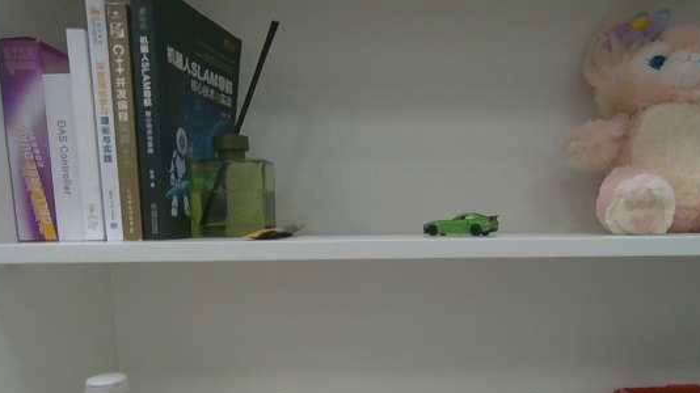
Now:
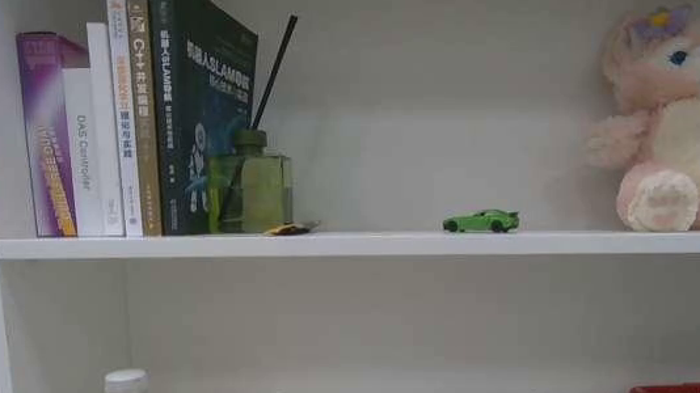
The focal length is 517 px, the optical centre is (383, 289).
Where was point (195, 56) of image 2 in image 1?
[176, 62]
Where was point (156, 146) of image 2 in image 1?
[136, 151]
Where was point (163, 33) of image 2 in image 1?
[142, 39]
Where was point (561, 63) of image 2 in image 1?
[543, 67]
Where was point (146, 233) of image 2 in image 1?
[126, 238]
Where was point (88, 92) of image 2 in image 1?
[68, 97]
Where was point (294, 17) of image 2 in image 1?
[275, 23]
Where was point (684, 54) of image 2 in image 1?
[663, 58]
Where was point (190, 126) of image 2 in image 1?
[171, 131]
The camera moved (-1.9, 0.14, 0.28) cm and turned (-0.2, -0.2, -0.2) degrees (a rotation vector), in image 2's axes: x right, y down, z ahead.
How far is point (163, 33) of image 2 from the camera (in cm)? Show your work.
Match in image 1: (142, 39)
Lens distortion: small
With the camera's turn undone = (142, 39) rotated by (0.2, 0.2, 0.2) degrees = (145, 36)
Shift in x = 145 − 163 = -18 px
Pixels from centre = 145 − 383 = -238 px
Depth = (focal length × move right − pixels from centre × move ahead) ÷ shift = (517 × (-1.9) − (-238) × 0.28) ÷ (-18) = (-982.3 − (-66.64)) ÷ (-18) = -915.66 ÷ (-18) = 50.9 cm
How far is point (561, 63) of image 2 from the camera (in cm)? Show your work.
Match in image 1: (543, 67)
Lens distortion: small
With the camera's turn undone = (543, 67) rotated by (0.2, 0.2, 0.2) degrees = (546, 65)
Shift in x = 546 − 561 = -15 px
Pixels from centre = 546 − 383 = 163 px
Depth = (focal length × move right − pixels from centre × move ahead) ÷ shift = (517 × (-1.9) − 163 × 0.28) ÷ (-15) = (-982.3 − 45.64) ÷ (-15) = -1027.94 ÷ (-15) = 68.5 cm
